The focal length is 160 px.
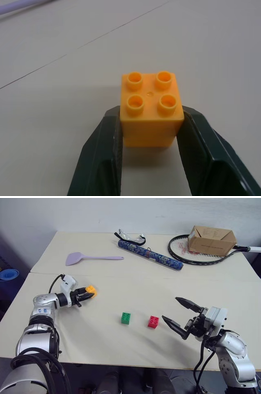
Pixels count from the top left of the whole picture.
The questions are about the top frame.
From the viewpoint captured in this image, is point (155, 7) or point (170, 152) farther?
point (155, 7)

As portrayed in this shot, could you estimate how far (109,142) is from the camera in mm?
62

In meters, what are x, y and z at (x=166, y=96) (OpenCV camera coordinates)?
(0.017, -0.001, 0.079)

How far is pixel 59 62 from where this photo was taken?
157mm

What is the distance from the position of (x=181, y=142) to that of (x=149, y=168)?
22mm

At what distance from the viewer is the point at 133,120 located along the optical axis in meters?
0.076

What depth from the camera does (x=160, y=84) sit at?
8.3 cm

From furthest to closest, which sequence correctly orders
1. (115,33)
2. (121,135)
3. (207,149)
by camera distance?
(115,33)
(121,135)
(207,149)

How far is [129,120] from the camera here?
7.6 cm

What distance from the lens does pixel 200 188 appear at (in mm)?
64

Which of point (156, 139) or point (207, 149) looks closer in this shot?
point (207, 149)

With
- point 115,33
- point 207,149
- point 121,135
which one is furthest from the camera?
point 115,33

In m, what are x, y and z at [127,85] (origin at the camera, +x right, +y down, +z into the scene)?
(-0.001, -0.007, 0.086)

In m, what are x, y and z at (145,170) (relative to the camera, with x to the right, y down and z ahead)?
(0.008, 0.039, 0.086)

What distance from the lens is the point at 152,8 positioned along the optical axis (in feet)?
0.693

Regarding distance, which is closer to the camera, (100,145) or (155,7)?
(100,145)

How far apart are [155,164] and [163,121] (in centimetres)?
2.9

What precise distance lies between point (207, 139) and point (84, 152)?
1.87 inches

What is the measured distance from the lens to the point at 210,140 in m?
0.061

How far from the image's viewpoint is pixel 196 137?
0.213ft

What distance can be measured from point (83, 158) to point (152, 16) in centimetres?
19.4
